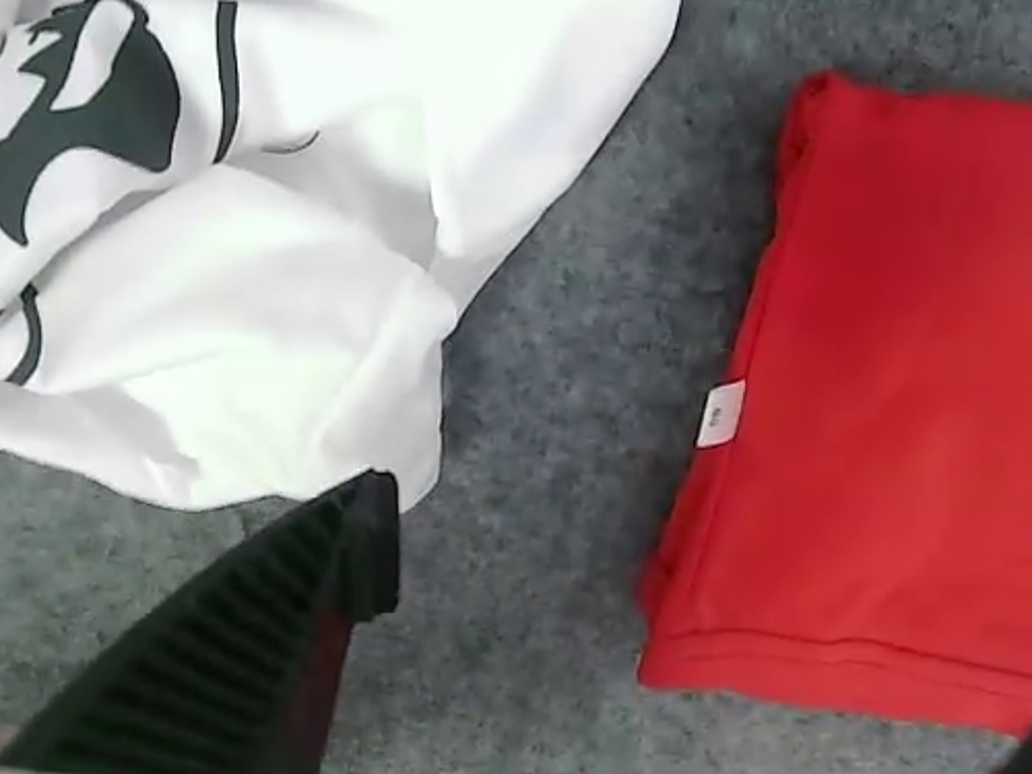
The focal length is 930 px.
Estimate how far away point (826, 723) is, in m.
0.290
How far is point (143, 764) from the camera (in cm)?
8.0
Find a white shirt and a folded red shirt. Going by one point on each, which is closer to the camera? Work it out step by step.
White shirt: at (201, 267), depth ≈ 19.0 cm
Folded red shirt: at (946, 409), depth ≈ 24.6 cm
Depths: 19.0 < 24.6
Closer: white shirt
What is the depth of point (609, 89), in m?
0.217
